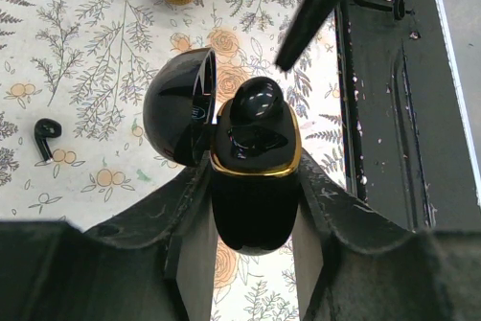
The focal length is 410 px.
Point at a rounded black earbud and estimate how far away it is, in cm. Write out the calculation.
Location: (48, 127)
Edges: (40, 151), (51, 119)
Size in the image = √((51 − 40)² + (151 − 119)²) = 34 px
Actual size ≈ 2.4 cm
Depth = focal length × actual size / size in the image = 410 × 2.4 / 34 = 28.9 cm
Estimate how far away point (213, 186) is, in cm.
9.8
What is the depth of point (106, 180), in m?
0.30
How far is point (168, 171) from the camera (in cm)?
31.8
